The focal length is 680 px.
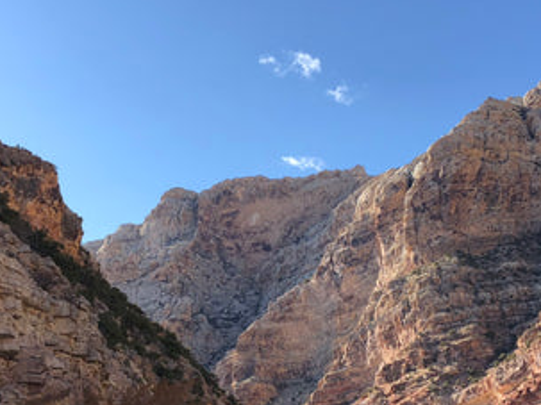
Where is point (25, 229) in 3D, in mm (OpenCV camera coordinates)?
(-18115, 2020, 49549)

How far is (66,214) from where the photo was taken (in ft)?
198

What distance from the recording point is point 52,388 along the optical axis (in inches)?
1403

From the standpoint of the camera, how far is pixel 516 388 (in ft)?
240

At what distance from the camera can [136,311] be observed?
60.2m

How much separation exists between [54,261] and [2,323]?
13.9 metres

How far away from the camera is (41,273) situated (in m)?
42.1

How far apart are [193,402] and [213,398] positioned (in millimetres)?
8930

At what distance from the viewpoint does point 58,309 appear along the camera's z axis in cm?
3950

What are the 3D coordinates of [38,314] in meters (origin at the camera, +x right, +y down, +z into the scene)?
(-13.27, 6.42, 37.74)

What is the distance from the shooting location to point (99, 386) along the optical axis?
1583 inches

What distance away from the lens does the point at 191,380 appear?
52129mm

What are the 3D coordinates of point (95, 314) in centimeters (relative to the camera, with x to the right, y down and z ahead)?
(-1213, 779, 4587)

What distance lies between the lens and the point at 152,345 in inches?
2167
